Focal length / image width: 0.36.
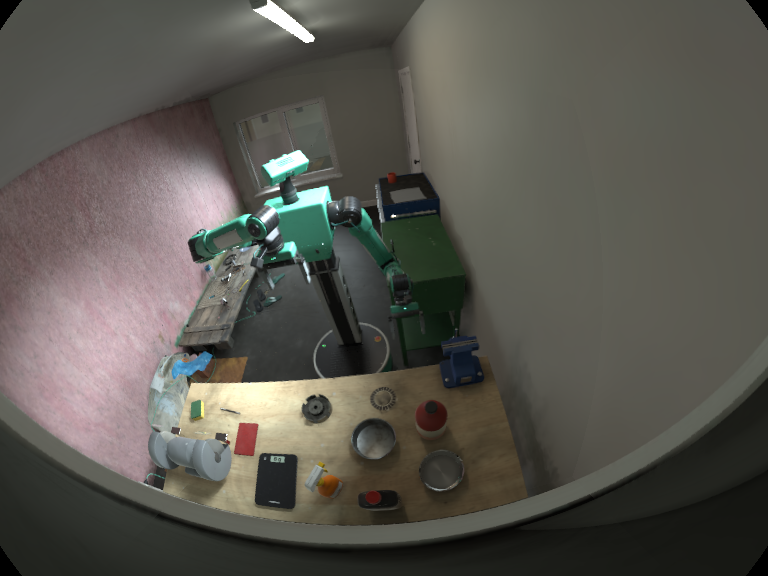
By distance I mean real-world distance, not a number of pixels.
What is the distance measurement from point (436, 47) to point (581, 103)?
1.25 m

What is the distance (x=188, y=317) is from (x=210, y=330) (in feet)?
1.54

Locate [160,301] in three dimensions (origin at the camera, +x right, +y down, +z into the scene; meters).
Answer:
(-2.212, 0.134, 2.141)

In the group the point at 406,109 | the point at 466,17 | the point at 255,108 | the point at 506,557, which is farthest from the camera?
the point at 255,108

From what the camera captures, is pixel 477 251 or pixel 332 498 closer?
pixel 332 498

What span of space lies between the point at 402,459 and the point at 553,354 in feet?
2.02

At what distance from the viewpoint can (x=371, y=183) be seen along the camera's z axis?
13.619ft

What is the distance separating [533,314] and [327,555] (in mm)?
1351

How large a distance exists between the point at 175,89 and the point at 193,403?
2.55 meters

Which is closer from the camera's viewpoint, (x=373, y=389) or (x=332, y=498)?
(x=332, y=498)

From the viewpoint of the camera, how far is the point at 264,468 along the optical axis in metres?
0.84

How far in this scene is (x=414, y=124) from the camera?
2.56 metres

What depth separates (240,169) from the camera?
3.76 m

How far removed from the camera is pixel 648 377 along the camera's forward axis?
32.9cm

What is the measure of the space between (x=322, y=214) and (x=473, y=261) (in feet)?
2.81

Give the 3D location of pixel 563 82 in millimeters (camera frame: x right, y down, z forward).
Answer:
(398, -455, 407)

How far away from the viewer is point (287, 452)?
2.975 feet

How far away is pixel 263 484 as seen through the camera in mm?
791

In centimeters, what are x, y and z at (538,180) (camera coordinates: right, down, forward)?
(43.3, -30.2, 66.0)

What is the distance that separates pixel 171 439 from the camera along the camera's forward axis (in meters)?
0.78

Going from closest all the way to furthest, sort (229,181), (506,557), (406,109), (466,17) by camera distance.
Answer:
(506,557)
(466,17)
(406,109)
(229,181)

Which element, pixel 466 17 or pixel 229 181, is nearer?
pixel 466 17

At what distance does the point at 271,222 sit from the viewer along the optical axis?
64.7cm
